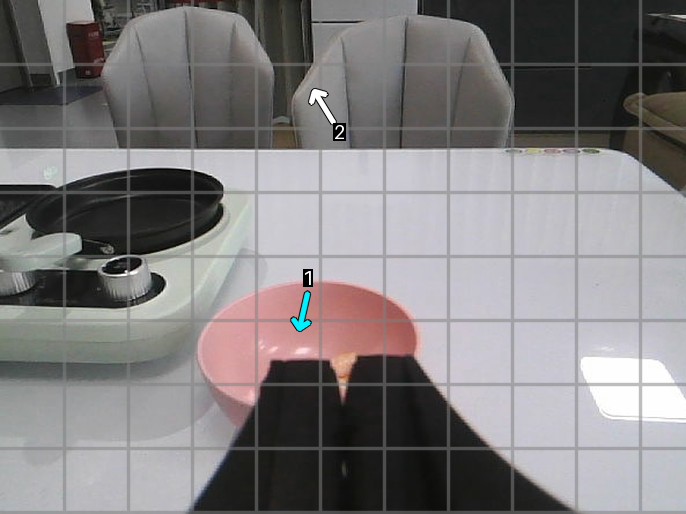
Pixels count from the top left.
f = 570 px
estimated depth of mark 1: 39.2 cm.
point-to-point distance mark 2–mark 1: 95.7 cm.
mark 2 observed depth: 125.3 cm.
